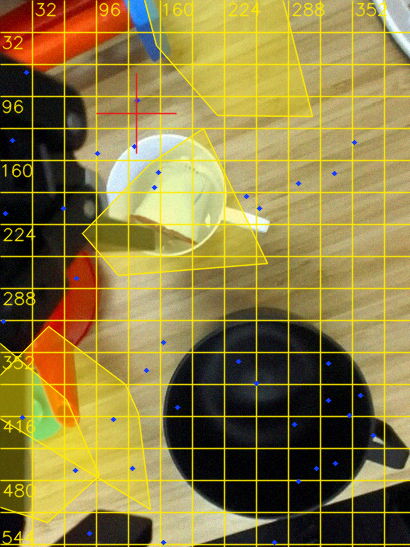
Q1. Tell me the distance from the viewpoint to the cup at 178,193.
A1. The depth is 32.4 cm.

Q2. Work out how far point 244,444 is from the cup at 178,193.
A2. 19.8 cm

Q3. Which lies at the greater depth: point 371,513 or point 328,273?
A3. Point 371,513 lies farther out.

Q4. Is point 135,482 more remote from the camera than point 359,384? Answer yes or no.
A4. yes

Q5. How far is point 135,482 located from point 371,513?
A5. Estimated: 110.9 cm.

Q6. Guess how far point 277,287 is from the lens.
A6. Somewhere near 37.5 cm.

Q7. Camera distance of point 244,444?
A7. About 37.1 cm.

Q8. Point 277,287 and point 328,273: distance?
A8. Around 4.0 cm, point to point.

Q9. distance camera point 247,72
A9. It's 36.6 cm away.

